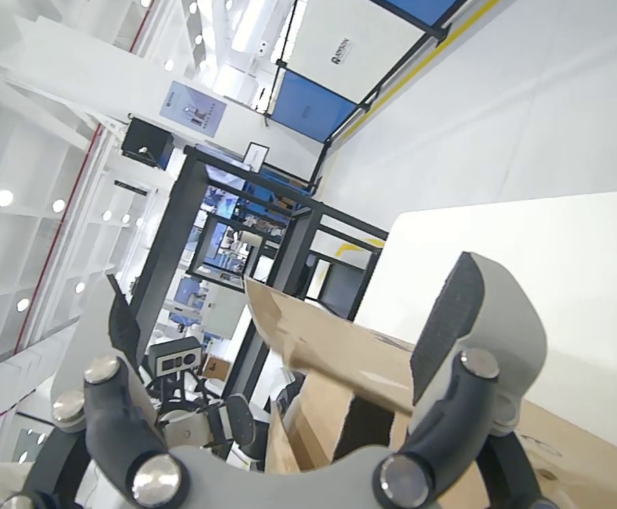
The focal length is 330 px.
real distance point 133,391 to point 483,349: 8 centimetres
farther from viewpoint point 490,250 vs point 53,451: Point 490,250
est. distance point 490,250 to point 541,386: 18 centimetres
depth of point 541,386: 31 centimetres
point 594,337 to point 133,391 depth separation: 20 centimetres
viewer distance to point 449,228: 53 centimetres
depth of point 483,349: 8 centimetres
